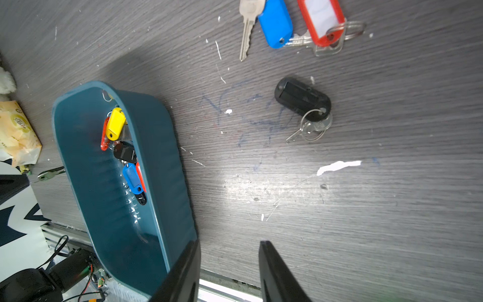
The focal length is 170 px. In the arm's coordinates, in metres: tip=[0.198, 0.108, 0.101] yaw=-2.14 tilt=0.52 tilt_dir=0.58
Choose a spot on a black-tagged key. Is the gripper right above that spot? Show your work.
Black-tagged key: at (295, 95)
Going straight down, the gripper lands at: (277, 182)
Error right in the picture ≈ 0.011 m
Error up in the picture ≈ 0.081 m
Picture right, in the arm's axes = (cos(yaw), sin(yaw)) = (cos(-2.14), sin(-2.14)) = (-0.539, -0.842)
Picture up, in the arm's axes = (-sin(yaw), cos(yaw)) = (0.842, -0.539)
Move = error right × picture right + error up × picture up = 0.011 × (-0.539, -0.842) + 0.081 × (0.842, -0.539) = (0.062, -0.053) m
Goal = tip + move = (0.198, 0.108) + (0.062, -0.053) = (0.260, 0.055) m
Length of the move = √(0.062² + (-0.053)²) = 0.082 m
Lined up (within 0.02 m)? 0.082 ≥ 0.02, so no
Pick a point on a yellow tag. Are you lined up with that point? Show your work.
Yellow tag: at (116, 122)
Going straight down, the gripper lands at: (277, 182)
Error right in the picture ≈ -0.222 m
Error up in the picture ≈ 0.049 m
Picture right, in the arm's axes = (cos(yaw), sin(yaw)) = (cos(-2.14), sin(-2.14)) = (-0.539, -0.842)
Picture up, in the arm's axes = (-sin(yaw), cos(yaw)) = (0.842, -0.539)
Move = error right × picture right + error up × picture up = -0.222 × (-0.539, -0.842) + 0.049 × (0.842, -0.539) = (0.161, 0.161) m
Goal = tip + move = (0.198, 0.108) + (0.161, 0.161) = (0.359, 0.269) m
Length of the move = √(0.161² + 0.161²) = 0.228 m
Lined up (within 0.02 m)? 0.228 ≥ 0.02, so no
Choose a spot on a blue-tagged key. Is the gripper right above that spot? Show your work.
Blue-tagged key: at (275, 22)
Going straight down, the gripper lands at: (277, 182)
Error right in the picture ≈ -0.008 m
Error up in the picture ≈ 0.133 m
Picture right, in the arm's axes = (cos(yaw), sin(yaw)) = (cos(-2.14), sin(-2.14)) = (-0.539, -0.842)
Picture up, in the arm's axes = (-sin(yaw), cos(yaw)) = (0.842, -0.539)
Move = error right × picture right + error up × picture up = -0.008 × (-0.539, -0.842) + 0.133 × (0.842, -0.539) = (0.116, -0.065) m
Goal = tip + move = (0.198, 0.108) + (0.116, -0.065) = (0.314, 0.043) m
Length of the move = √(0.116² + (-0.065)²) = 0.133 m
Lined up (within 0.02 m)? 0.133 ≥ 0.02, so no
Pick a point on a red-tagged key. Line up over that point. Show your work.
Red-tagged key: at (322, 14)
Going straight down, the gripper lands at: (277, 182)
Error right in the picture ≈ 0.026 m
Error up in the picture ≈ 0.133 m
Picture right, in the arm's axes = (cos(yaw), sin(yaw)) = (cos(-2.14), sin(-2.14)) = (-0.539, -0.842)
Picture up, in the arm's axes = (-sin(yaw), cos(yaw)) = (0.842, -0.539)
Move = error right × picture right + error up × picture up = 0.026 × (-0.539, -0.842) + 0.133 × (0.842, -0.539) = (0.098, -0.094) m
Goal = tip + move = (0.198, 0.108) + (0.098, -0.094) = (0.296, 0.014) m
Length of the move = √(0.098² + (-0.094)²) = 0.136 m
Lined up before the move (within 0.02 m)? 0.136 ≥ 0.02, so no
